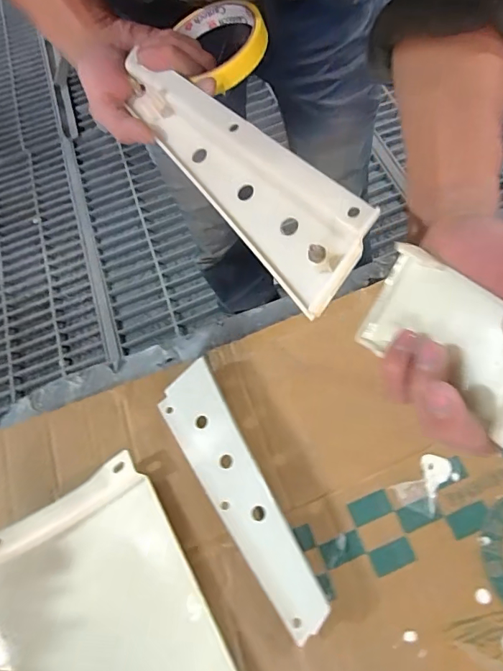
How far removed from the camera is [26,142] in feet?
5.110

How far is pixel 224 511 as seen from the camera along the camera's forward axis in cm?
42.9

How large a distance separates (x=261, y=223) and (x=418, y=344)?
12.9cm

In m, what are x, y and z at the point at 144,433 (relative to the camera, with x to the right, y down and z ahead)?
(-0.107, 0.097, 0.477)

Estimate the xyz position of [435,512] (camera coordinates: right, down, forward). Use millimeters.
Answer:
(169, 160, 427)

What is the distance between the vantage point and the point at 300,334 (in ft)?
1.646

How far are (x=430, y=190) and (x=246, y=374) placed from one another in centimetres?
28.3

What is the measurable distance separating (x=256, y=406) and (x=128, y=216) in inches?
42.17

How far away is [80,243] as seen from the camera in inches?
53.28

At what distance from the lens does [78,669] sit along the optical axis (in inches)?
15.81

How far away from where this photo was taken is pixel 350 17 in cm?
49.1

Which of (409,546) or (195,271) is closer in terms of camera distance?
(409,546)

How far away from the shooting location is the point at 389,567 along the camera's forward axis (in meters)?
0.417

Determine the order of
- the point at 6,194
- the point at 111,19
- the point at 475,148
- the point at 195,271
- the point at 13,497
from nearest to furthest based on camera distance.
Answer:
the point at 475,148 < the point at 111,19 < the point at 13,497 < the point at 195,271 < the point at 6,194

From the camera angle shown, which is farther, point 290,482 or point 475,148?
point 290,482

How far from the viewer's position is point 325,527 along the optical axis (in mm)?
437

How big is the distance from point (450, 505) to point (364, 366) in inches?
5.89

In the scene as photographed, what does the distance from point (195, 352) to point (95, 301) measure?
2.799 ft

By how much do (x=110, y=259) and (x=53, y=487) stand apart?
37.94 inches

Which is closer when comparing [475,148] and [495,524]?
[475,148]

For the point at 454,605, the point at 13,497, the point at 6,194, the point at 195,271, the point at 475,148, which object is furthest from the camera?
the point at 6,194

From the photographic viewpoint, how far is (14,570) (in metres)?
0.420

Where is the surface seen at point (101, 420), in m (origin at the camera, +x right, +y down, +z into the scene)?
(-0.153, 0.085, 0.486)
